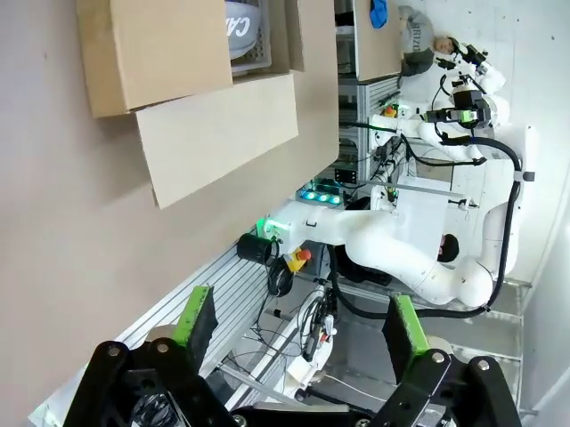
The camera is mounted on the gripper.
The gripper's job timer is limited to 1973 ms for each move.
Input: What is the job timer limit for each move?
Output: 1973 ms
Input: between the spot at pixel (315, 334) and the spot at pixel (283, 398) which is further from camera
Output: the spot at pixel (315, 334)
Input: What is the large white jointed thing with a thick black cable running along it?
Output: A robot arm
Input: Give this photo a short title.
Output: Robot arms beside an open cardboard carton
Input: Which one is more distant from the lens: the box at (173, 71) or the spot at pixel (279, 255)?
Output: the spot at pixel (279, 255)
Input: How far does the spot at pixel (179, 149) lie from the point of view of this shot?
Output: 0.377 m
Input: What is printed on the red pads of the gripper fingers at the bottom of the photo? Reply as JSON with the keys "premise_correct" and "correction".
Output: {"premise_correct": false, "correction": "The pads on the gripper fingers are green, not red, and no print can be seen on them."}
